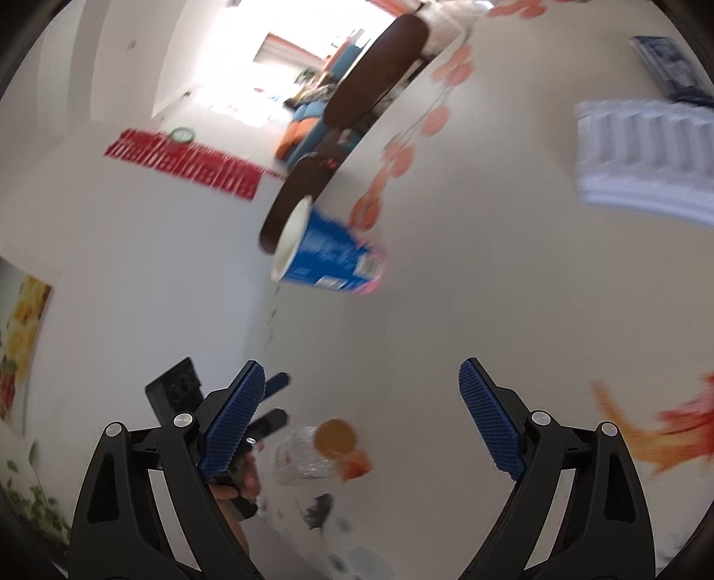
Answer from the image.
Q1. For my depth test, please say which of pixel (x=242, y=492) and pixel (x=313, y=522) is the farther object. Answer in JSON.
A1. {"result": "pixel (x=313, y=522)"}

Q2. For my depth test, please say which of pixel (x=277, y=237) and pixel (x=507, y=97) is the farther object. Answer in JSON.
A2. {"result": "pixel (x=277, y=237)"}

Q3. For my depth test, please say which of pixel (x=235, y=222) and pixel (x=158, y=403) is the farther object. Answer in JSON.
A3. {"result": "pixel (x=235, y=222)"}

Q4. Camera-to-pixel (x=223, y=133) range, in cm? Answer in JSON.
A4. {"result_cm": 278.6}

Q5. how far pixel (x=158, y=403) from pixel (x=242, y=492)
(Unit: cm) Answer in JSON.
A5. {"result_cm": 13.2}

